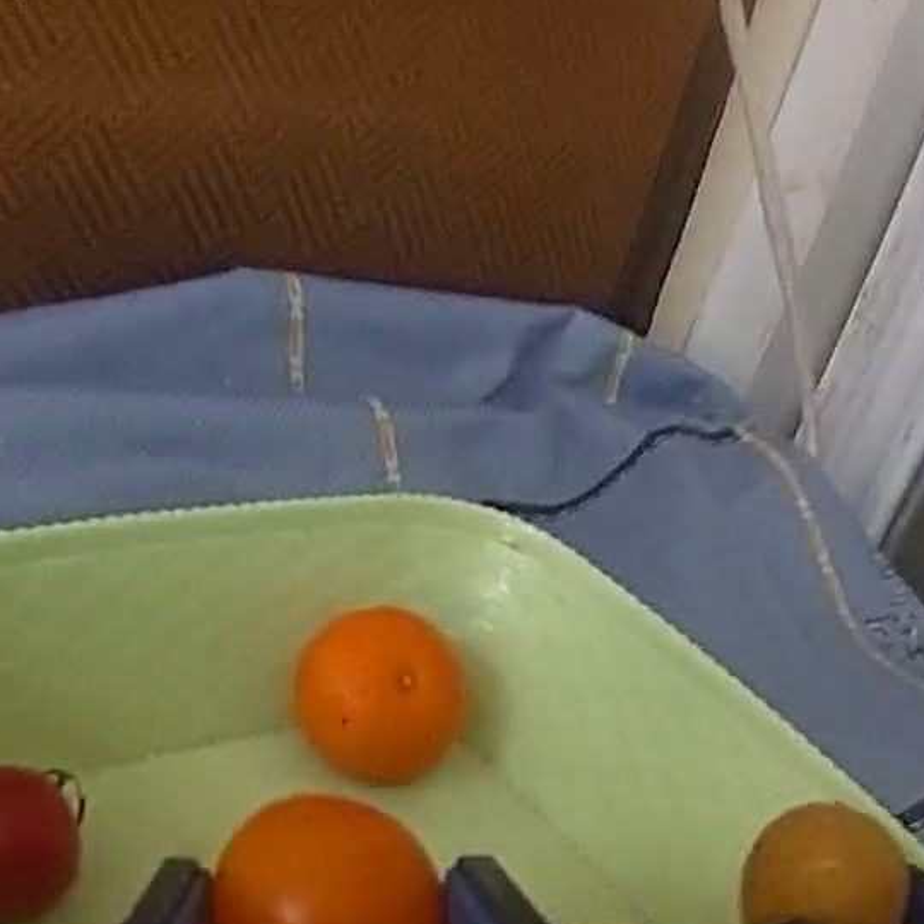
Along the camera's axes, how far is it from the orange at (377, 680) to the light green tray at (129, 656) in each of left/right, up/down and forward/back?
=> left by 51 mm, then up by 5 mm, then back by 6 mm
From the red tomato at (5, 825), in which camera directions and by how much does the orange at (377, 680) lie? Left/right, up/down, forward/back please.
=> right by 64 mm, then up by 21 mm, then forward by 59 mm
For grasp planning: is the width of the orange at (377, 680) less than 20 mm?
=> no
